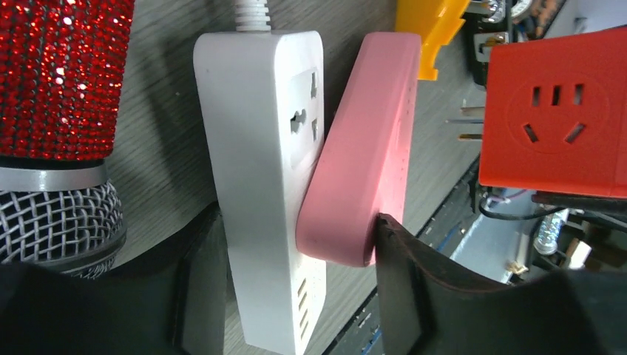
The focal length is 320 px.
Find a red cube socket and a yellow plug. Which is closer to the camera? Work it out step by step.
Red cube socket: pixel (554, 148), depth ≈ 11.9 cm
Yellow plug: pixel (427, 18), depth ≈ 19.3 cm
Comparison: 11.9 < 19.3
Closer: red cube socket
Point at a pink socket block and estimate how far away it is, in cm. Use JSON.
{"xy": [358, 186], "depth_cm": 13.6}
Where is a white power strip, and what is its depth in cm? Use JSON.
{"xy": [257, 69], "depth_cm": 10.0}
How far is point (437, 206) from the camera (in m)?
0.354
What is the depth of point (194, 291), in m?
0.087
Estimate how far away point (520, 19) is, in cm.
25.0
